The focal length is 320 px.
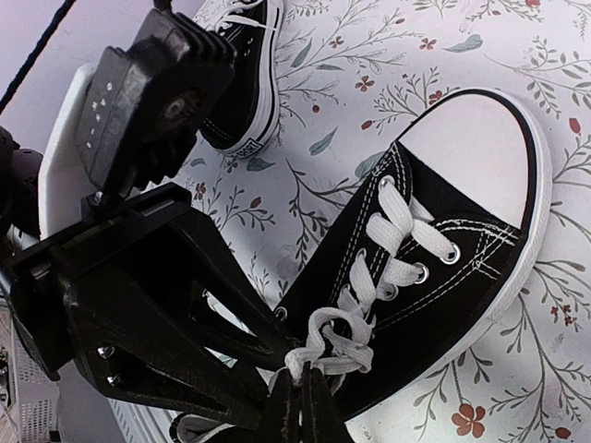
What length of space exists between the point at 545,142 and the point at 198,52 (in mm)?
136

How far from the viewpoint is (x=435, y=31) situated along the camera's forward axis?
18.0 centimetres

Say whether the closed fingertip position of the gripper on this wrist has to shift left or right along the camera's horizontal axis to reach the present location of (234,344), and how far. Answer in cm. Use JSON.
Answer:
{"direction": "left", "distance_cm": 3.0}

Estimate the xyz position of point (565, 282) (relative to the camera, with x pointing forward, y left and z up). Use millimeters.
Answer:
(105, -122, -29)

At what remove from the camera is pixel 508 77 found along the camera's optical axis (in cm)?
14.2

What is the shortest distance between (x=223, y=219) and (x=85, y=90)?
0.192 metres

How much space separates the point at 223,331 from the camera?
140 millimetres

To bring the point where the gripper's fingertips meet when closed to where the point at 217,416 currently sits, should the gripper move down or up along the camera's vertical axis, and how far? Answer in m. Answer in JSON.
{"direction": "down", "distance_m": 0.023}

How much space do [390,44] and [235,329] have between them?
214 millimetres

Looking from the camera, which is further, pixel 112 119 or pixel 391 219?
pixel 391 219

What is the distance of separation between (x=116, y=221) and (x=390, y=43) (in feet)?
0.693

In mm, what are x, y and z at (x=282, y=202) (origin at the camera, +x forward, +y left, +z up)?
(222, 11, 12)

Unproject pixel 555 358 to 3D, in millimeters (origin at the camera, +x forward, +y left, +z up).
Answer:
(98, -115, -62)

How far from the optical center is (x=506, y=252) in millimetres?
103

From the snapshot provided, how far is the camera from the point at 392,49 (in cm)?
19.8

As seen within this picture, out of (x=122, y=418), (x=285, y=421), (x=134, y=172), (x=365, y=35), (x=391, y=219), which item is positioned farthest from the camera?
(x=122, y=418)

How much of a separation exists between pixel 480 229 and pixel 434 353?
0.054 metres

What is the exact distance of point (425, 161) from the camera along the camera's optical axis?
124 millimetres

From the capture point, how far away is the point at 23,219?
112 mm

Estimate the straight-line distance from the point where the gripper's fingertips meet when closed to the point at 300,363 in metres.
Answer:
0.006

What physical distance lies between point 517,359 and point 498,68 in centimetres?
16.0

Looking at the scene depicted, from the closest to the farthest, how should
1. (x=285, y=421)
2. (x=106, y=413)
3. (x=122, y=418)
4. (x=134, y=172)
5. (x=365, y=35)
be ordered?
(x=285, y=421), (x=134, y=172), (x=365, y=35), (x=122, y=418), (x=106, y=413)

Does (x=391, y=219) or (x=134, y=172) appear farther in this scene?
(x=391, y=219)

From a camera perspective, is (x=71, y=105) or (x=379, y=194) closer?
(x=71, y=105)

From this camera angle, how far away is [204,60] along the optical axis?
0.075m

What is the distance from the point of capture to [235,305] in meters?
0.119

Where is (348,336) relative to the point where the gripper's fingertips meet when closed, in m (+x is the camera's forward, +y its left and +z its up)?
(0.025, -0.019, 0.006)
